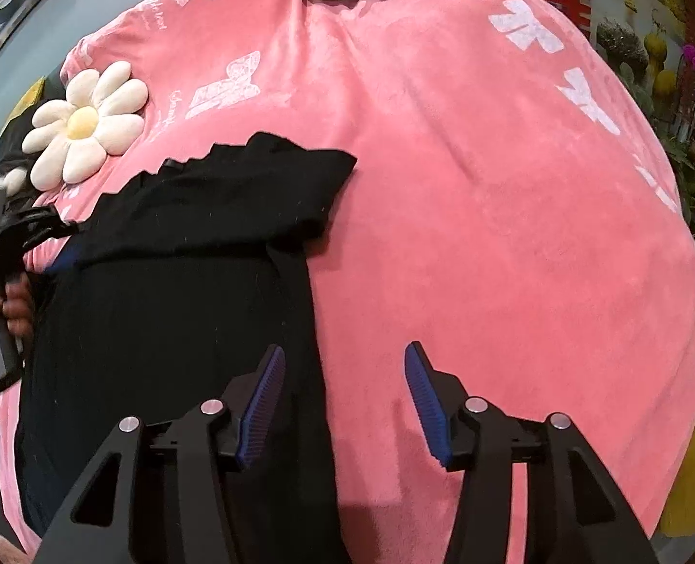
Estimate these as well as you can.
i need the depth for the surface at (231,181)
25.9 centimeters

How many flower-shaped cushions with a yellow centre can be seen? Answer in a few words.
Just one.

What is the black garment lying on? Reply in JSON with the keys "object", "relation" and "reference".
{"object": "black garment", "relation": "on", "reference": "pink blanket"}

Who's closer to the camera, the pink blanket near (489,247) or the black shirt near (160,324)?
The black shirt

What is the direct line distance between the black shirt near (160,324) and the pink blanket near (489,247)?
25.8 centimeters

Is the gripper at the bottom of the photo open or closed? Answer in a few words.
It is open.

